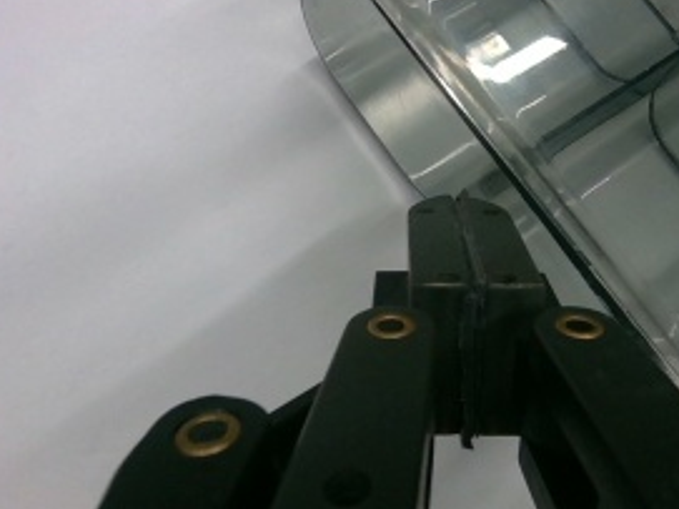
As for the point at (x=76, y=347) and the point at (x=539, y=430), the farther away is the point at (x=76, y=347).
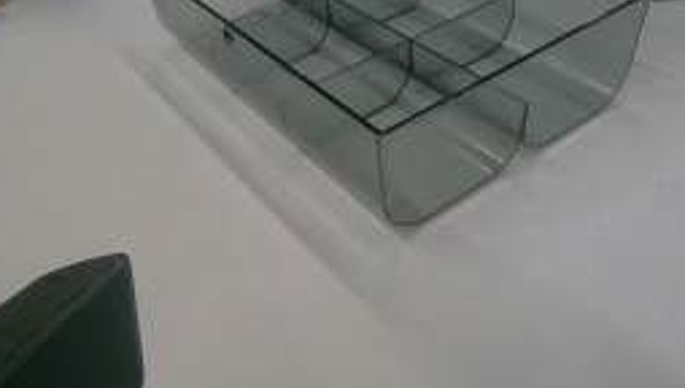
As for the point at (x=505, y=33) and the point at (x=513, y=340), the farther away is the point at (x=505, y=33).
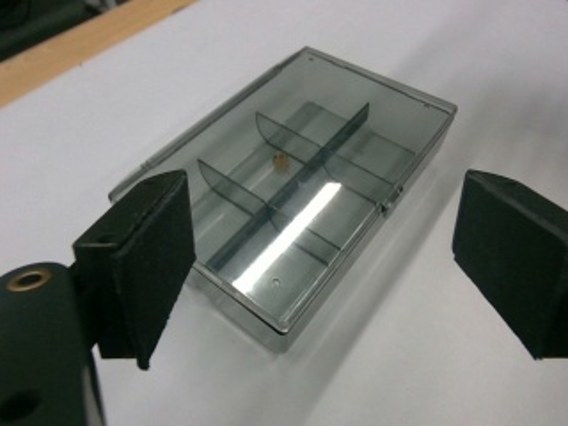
As for the point at (x=38, y=380) and the point at (x=391, y=105), the farther away is the point at (x=391, y=105).
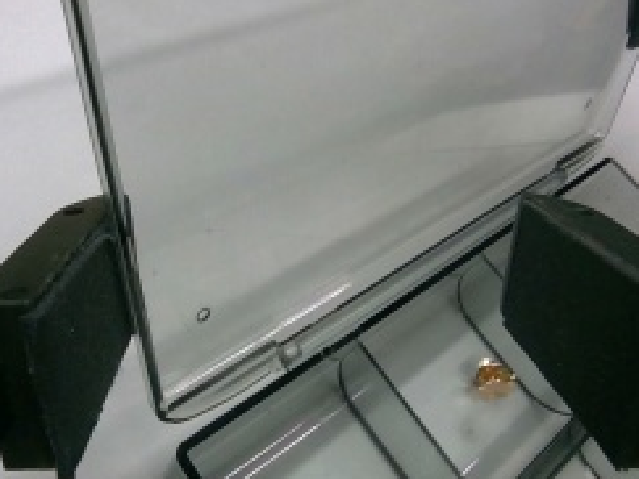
As for the point at (x=169, y=222) and the point at (x=521, y=32), the farther away is the point at (x=521, y=32).
